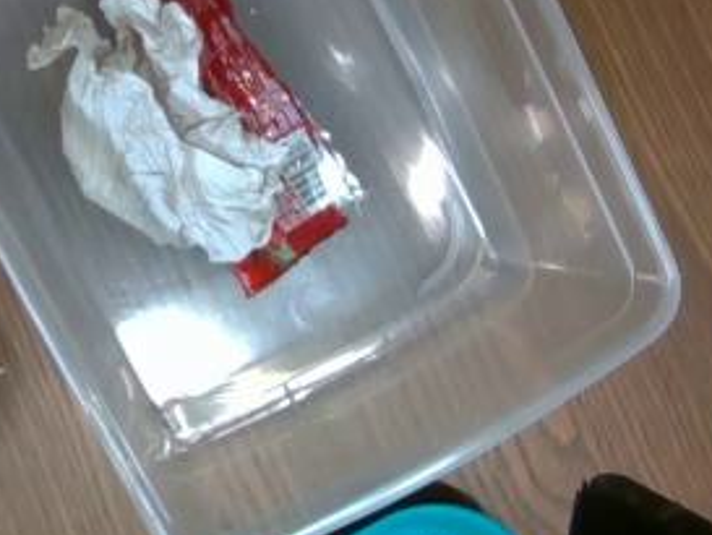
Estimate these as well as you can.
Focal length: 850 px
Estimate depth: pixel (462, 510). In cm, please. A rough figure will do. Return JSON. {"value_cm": 38}
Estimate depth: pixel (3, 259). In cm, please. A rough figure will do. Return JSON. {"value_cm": 23}
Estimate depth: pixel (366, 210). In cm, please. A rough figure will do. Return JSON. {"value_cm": 37}
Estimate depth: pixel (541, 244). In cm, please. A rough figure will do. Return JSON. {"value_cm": 37}
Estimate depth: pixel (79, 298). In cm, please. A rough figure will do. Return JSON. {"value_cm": 34}
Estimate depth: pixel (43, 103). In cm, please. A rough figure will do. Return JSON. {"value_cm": 33}
